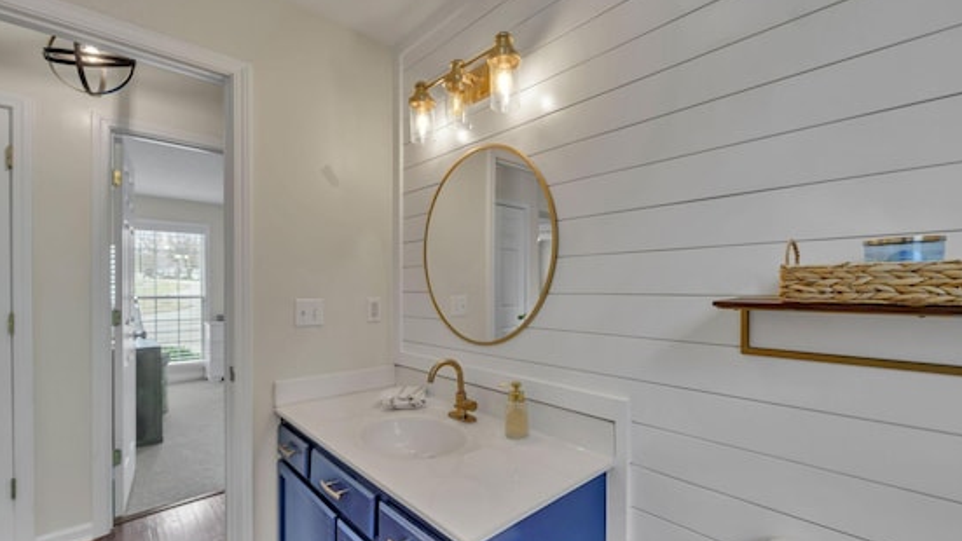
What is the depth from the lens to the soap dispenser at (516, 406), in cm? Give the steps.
Edges: (516, 381), (516, 439)
Actual size across the line of sight ≈ 18.6 cm
Size in the image = 439 − 381 = 58 px
Focal length ≈ 430 px
Depth = focal length × actual size ÷ size in the image = 430 × 18.6 ÷ 58 = 137.9 cm
